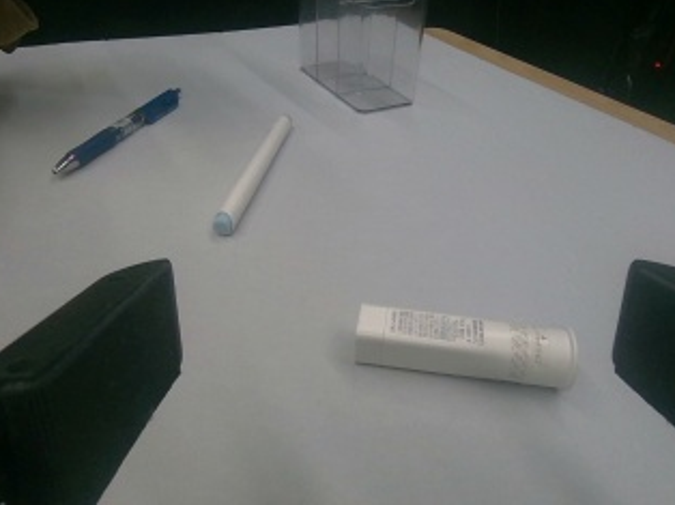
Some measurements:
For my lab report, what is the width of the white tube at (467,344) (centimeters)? Just about 2.4 cm.
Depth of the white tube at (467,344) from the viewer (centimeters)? I'd say 18.7 cm.
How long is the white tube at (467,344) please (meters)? I make the white tube at (467,344) about 0.087 m.
